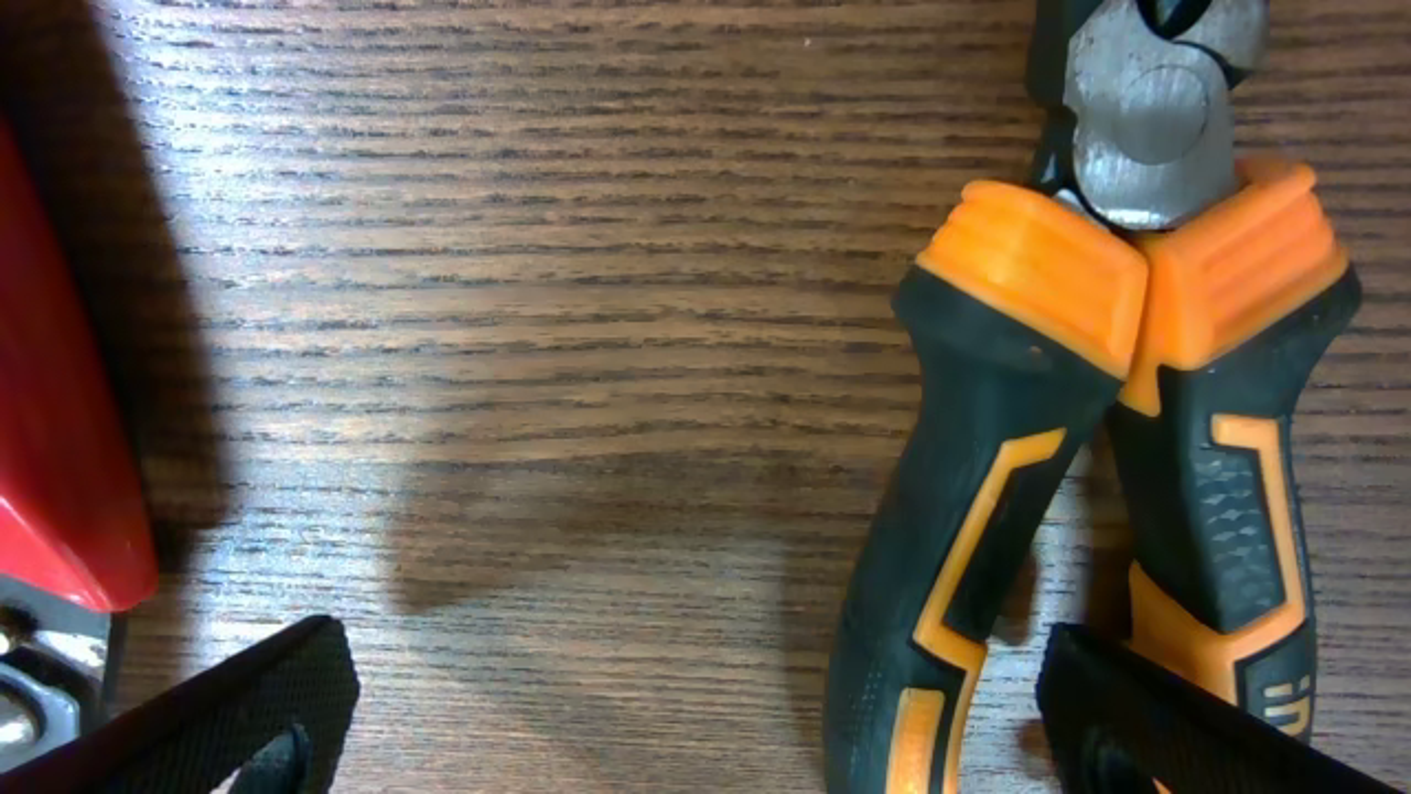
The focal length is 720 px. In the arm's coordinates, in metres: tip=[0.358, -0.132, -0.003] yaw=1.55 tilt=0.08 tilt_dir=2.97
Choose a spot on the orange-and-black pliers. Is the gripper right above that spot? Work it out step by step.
Orange-and-black pliers: pixel (1129, 294)
Where the gripper would land: (697, 619)
Offset right in the image ~ 0.041 m
Offset up in the image ~ 0.052 m
Image right, in the arm's axes = (cos(yaw), sin(yaw)) = (cos(1.55), sin(1.55)) = (0.021, 1.000)
Image up, in the arm's axes = (-sin(yaw), cos(yaw)) = (-1.000, 0.021)
Move = offset right * image right + offset up * image up = 0.041 * (0.021, 1.000) + 0.052 * (-1.000, 0.021) = (-0.051, 0.042) m
Goal = tip + move = (0.358, -0.132) + (-0.051, 0.042) = (0.307, -0.090) m
Distance to move = sqrt((-0.051)**2 + 0.042**2) = 0.066 m
Lined up (within 0.02 m)? 0.066 >= 0.02, so no
